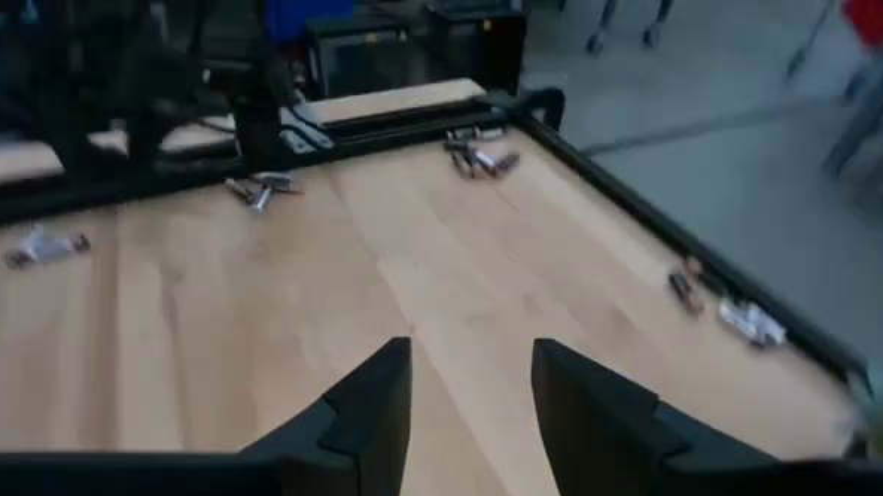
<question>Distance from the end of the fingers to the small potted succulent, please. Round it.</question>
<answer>about 0.32 m</answer>
